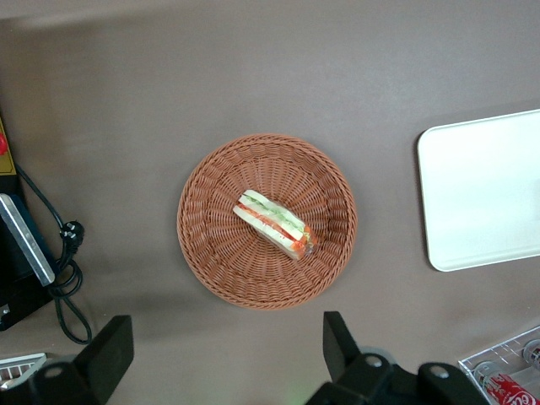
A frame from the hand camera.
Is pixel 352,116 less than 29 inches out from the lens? Yes.
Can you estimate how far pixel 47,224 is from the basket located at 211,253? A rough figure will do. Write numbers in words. Twelve inches.
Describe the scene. A wrapped sandwich sits in a round wicker basket on a plain grey surface, with a white tray to the right. Red cans in a clear holder are at the lower right, and a black device with a coiled cable is at the left. Black gripper parts show along the bottom edge.
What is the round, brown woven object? It is a shallow wicker basket.
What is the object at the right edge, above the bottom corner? It is a white rectangular tray with rounded corners.
